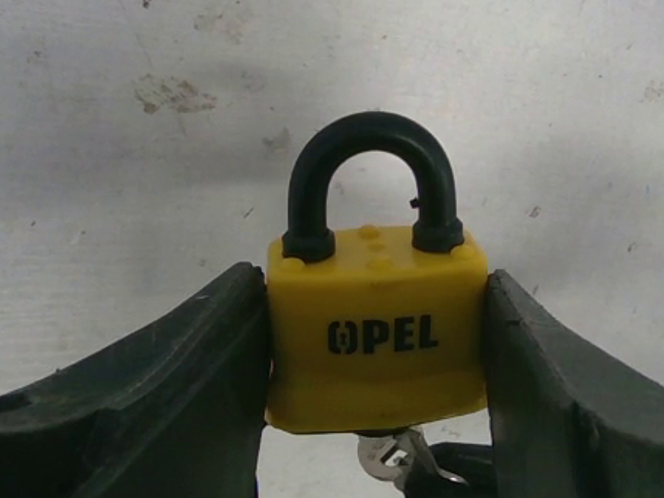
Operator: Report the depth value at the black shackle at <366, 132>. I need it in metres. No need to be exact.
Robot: 0.13 metres.
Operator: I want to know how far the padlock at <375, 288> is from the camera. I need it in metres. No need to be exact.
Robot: 0.13 metres.
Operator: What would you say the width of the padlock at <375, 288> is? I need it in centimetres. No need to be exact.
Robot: 4 centimetres.
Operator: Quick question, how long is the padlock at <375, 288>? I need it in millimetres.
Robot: 64 millimetres.
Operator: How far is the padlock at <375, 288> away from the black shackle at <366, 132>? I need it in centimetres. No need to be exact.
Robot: 3 centimetres.
